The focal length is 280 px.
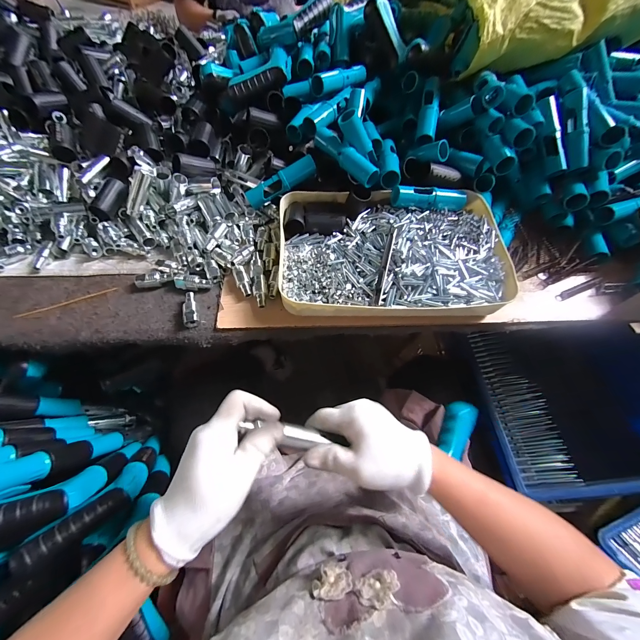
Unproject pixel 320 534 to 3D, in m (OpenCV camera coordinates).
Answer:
(0.000, 0.249, 0.327)

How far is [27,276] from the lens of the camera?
1.412ft

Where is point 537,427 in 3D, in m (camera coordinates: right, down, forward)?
(0.439, 0.218, 0.568)

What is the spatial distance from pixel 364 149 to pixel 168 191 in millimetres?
323

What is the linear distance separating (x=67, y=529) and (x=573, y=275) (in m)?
0.768

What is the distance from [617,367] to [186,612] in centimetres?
82.4

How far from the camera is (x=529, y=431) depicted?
0.567m

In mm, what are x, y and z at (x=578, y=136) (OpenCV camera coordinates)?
(411, -291, 448)

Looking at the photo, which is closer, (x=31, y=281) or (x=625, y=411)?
(x=31, y=281)

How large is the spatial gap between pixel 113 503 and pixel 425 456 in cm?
36.4

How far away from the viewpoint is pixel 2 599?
309 mm

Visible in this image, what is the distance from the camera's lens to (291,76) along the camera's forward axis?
501 mm

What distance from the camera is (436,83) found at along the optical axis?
1.543 feet

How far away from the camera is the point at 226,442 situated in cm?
24.1

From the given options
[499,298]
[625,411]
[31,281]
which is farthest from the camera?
[625,411]

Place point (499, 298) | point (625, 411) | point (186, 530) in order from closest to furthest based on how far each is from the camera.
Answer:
point (186, 530), point (499, 298), point (625, 411)

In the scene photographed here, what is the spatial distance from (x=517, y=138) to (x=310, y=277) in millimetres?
370

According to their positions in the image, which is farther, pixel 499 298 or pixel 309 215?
pixel 309 215

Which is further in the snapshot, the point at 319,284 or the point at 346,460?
the point at 319,284

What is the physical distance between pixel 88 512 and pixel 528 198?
77.7cm

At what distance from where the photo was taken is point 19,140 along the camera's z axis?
1.579 ft

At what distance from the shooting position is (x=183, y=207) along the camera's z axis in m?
0.451

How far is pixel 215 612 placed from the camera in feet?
1.079
